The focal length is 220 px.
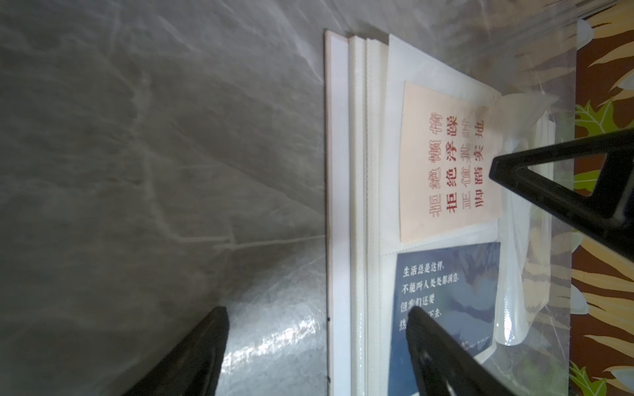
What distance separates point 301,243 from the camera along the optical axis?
11.6 centimetres

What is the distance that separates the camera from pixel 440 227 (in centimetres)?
16.1

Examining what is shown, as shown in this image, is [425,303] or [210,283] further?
[425,303]

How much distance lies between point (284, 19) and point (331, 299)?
13.9 cm

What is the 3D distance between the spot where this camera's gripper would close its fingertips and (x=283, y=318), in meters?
0.025

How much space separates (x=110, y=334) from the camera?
7.9 cm

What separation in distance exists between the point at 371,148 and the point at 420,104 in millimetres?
54

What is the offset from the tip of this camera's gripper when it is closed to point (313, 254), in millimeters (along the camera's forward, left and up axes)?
(24, 1, 21)

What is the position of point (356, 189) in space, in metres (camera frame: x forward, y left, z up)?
(0.126, -0.023, 0.003)

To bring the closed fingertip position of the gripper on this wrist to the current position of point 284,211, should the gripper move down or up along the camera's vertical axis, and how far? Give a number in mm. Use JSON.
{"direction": "up", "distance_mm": 43}

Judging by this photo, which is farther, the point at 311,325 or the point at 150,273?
the point at 311,325

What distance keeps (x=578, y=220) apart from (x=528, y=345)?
0.940ft

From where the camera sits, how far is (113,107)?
78 mm

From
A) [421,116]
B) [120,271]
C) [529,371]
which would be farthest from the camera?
[529,371]

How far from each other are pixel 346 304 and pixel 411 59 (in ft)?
0.505

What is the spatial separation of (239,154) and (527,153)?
0.557ft

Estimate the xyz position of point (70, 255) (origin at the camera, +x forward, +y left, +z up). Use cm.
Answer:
(7.3, 8.1, -1.8)

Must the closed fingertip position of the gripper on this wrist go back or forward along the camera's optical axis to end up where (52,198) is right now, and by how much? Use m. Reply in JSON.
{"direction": "back", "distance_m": 0.025}

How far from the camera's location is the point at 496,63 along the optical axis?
231mm

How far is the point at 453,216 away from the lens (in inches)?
6.61

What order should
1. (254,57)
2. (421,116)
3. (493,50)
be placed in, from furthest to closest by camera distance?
(493,50), (421,116), (254,57)

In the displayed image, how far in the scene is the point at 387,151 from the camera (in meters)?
0.137

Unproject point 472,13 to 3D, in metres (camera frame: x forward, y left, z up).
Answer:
(0.202, -0.143, 0.156)

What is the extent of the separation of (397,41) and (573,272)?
59.8 centimetres

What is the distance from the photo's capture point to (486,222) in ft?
0.630

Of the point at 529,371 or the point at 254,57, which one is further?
the point at 529,371

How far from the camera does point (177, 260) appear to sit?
0.089 meters
